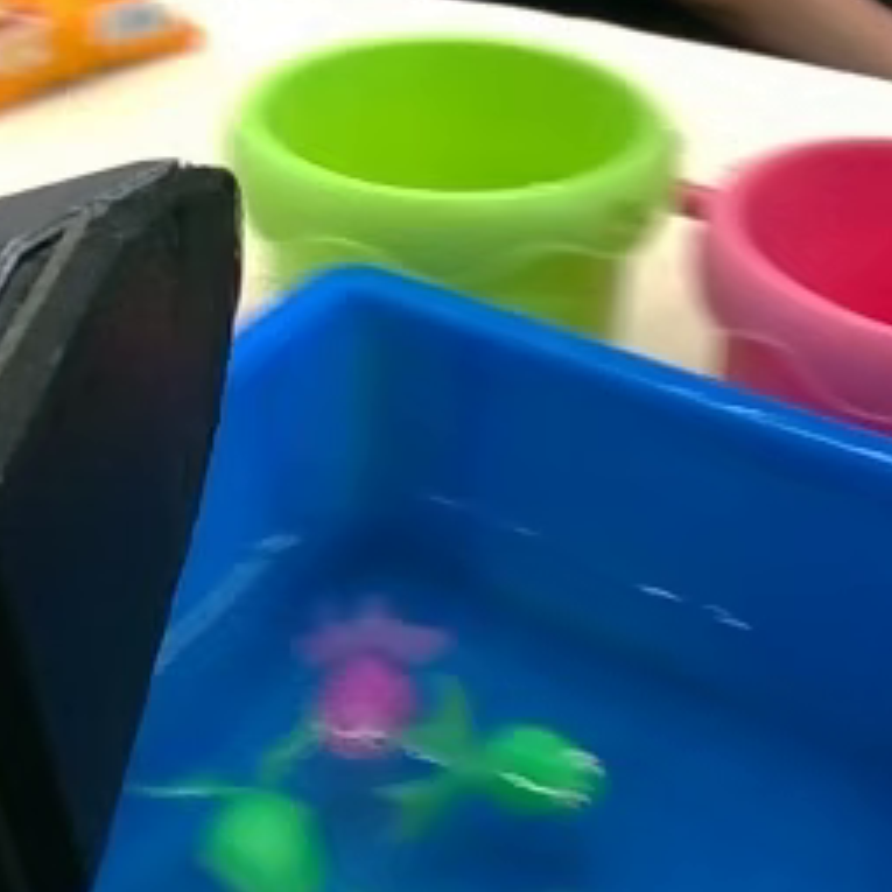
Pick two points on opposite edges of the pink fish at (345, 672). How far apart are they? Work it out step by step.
Real size ≈ 3.0 cm
Endpoints: (297, 648), (419, 709)
Size in pixels = sqrt((419 - 297)^2 + (709 - 648)^2) = 136 px
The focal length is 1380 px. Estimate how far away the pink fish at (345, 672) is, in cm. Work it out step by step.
Depth = focal length * real size / size in pixels = 1380 * 3.0 / 136 = 30.4 cm
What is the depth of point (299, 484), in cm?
29.7
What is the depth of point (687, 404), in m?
0.28
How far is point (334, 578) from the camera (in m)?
0.31
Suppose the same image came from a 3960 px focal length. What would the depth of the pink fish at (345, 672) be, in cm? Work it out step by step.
Depth = focal length * real size / size in pixels = 3960 * 3.0 / 136 = 87.4 cm
